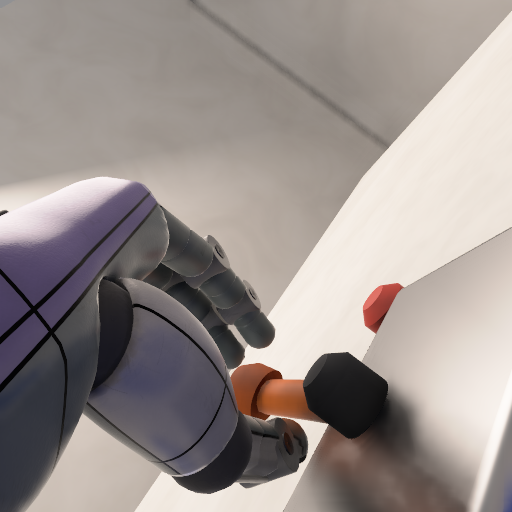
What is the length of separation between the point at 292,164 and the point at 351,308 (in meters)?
2.012

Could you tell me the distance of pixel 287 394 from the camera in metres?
0.188

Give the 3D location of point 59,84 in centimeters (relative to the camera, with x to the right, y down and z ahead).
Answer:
(-94.4, -82.4, 219.0)

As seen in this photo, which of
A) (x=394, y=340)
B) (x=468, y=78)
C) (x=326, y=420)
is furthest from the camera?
(x=468, y=78)

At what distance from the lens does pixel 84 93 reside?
220.9 centimetres

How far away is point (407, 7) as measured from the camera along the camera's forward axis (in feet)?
6.623

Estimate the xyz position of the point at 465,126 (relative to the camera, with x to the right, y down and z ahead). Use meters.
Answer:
(0.253, -0.156, 0.551)

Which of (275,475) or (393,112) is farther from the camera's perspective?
(393,112)

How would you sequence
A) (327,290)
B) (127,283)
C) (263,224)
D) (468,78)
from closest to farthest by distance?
1. (127,283)
2. (327,290)
3. (468,78)
4. (263,224)

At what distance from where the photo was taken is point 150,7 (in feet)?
8.336

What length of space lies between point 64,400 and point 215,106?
8.116 feet

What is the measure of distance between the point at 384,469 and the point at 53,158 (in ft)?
7.175

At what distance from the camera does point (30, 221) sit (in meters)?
0.086

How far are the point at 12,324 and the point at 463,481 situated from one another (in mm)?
90

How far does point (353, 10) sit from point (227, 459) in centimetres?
243.1

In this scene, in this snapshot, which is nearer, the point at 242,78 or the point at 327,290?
the point at 327,290

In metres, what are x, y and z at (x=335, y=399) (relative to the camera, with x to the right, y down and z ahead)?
(0.026, 0.046, 0.147)

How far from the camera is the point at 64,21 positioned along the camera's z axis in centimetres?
234.1

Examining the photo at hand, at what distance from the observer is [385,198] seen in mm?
729

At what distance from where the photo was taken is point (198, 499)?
0.492 metres

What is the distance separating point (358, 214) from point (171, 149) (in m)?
1.526

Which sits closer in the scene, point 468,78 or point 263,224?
point 468,78

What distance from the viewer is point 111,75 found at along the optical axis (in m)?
2.293
